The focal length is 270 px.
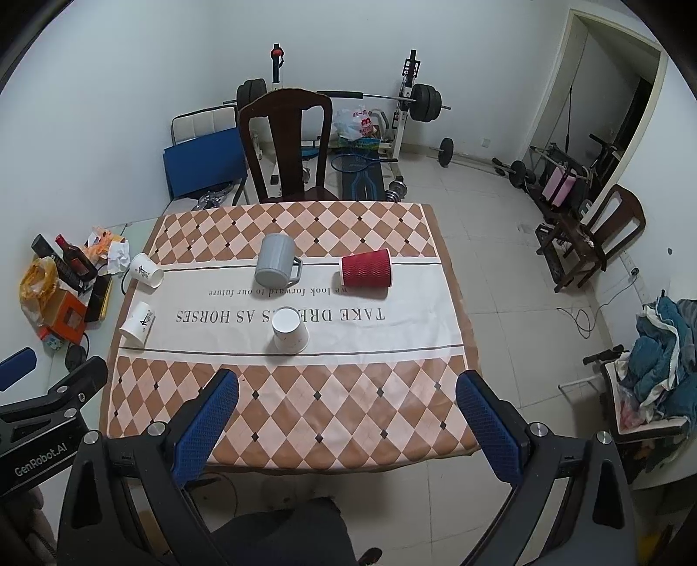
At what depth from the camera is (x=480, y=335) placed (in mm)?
1379

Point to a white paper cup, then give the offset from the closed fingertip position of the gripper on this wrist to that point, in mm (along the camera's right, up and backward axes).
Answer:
(290, 330), offset (-100, -25, -337)

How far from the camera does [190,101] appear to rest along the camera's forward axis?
115.2 cm

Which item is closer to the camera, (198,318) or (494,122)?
(198,318)

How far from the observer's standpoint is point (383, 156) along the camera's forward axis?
208.2 cm

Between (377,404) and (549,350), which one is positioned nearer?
(377,404)

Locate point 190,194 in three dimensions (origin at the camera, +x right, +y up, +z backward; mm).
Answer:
(-872, 561, -1241)

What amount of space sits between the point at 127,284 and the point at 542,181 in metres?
3.71

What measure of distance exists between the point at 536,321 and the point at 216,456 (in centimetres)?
185.1

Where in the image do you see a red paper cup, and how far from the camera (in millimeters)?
(365,269), 572 millimeters

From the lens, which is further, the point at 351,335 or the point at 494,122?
the point at 494,122

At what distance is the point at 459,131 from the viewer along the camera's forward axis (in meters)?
2.16

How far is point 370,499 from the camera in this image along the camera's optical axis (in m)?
0.91

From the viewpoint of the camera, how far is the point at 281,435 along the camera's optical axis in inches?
17.50

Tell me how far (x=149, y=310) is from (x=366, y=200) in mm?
1527

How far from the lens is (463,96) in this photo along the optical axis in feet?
5.93

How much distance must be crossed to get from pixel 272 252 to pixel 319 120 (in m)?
2.08

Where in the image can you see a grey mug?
(275, 260)

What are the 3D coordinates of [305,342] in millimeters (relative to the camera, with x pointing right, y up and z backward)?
(-83, -95, -531)

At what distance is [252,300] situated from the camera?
59.1 cm
